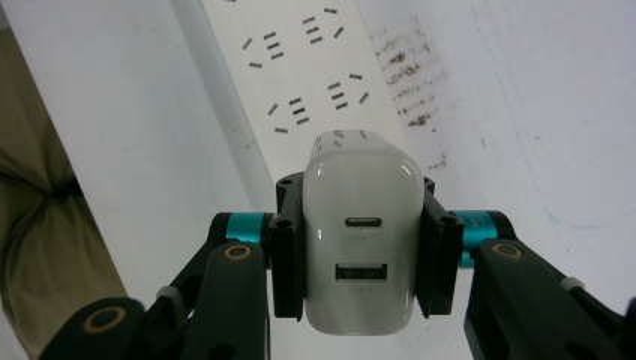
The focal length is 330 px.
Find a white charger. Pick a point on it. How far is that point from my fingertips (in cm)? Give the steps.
Where the fingertips would meet: pixel (343, 198), depth ≈ 11.2 cm
White charger: pixel (363, 182), depth ≈ 8.2 cm
Forward = object depth − fingertip depth = 8.2 − 11.2 = -3.0 cm
Right of the fingertips ≈ 0.3 cm
Down from the fingertips ≈ -0.6 cm
Distance = √(forward² + right² + down²) = √((-3.0)² + 0.3² + (-0.6)²) = 3.1 cm
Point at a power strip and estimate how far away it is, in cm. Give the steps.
Pixel: (299, 54)
Edges: (240, 101), (373, 51)
Size in the image = √((373 − 240)² + (101 − 51)²) = 142 px
Real size ≈ 8.6 cm
Depth = focal length × real size / size in the image = 330 × 8.6 / 142 = 20.0 cm
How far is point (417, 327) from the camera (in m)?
0.233
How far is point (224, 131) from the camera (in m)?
0.226
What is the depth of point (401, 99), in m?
0.225
